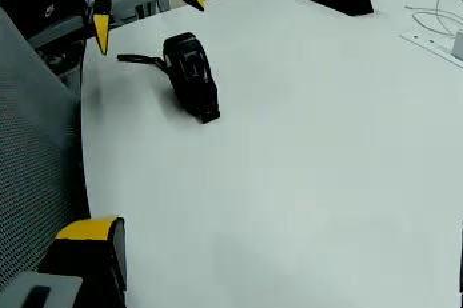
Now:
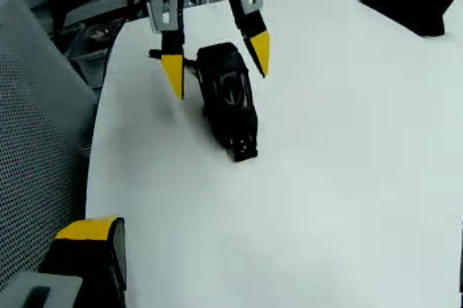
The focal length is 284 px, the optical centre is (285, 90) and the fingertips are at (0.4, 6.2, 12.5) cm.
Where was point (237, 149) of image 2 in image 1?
[204, 114]
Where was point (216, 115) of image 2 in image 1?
[183, 89]
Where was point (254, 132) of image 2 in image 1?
[215, 98]
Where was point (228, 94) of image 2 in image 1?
[192, 68]
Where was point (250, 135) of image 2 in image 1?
[212, 100]
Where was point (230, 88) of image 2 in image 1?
[193, 63]
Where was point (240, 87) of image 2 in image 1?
[201, 62]
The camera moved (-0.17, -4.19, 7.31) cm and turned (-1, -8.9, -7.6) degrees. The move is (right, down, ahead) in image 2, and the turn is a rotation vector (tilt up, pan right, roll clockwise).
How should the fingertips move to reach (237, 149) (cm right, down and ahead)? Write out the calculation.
Match in image 1: (204, 114)
Lens distortion: small
With the camera's turn undone = (204, 114) rotated by (1, 8.9, 7.6) degrees = (248, 101)
Parallax in y = 101 - 149 = -48 px
Pixels from centre = 101 - 90 = 11 px
Depth = (focal length * move down - pixels from centre * move ahead) / parallax = (284 * (-4.19) - 11 * 7.31) / (-48) = (-1189.96 - 80.41) / (-48) = -1270.37 / (-48) = 26.5 cm
Right of the camera ~ -4.5 cm
Down from the camera ~ 5.7 cm
Offset = (right, down, depth) - fingertips = (-4.5, 5.7, 26.5) - (0.4, 6.2, 12.5) = (-4.9, -0.5, 14.0) cm
If I closed now, would that point be between the fingertips? no
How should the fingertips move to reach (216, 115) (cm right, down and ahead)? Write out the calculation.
Match in image 1: (183, 89)
Lens distortion: small
With the camera's turn undone = (183, 89) rotated by (1, 8.9, 7.6) degrees = (232, 74)
Parallax in y = 74 - 115 = -41 px
Pixels from centre = 74 - 90 = -16 px
Depth = (focal length * move down - pixels from centre * move ahead) / parallax = (284 * (-4.19) - (-16) * 7.31) / (-41) = (-1189.96 - (-116.96)) / (-41) = -1073 / (-41) = 26.2 cm
Right of the camera = (x - centre x) * depth / focal length = (216 - 285) * 26.2 / 284 = -6.4 cm
Down from the camera = (y - centre y) * depth / focal length = (115 - 90) * 26.2 / 284 = 2.3 cm
Offset = (right, down, depth) - fingertips = (-6.4, 2.3, 26.2) - (0.4, 6.2, 12.5) = (-6.8, -3.9, 13.7) cm
If I closed now, would that point be between the fingertips? no
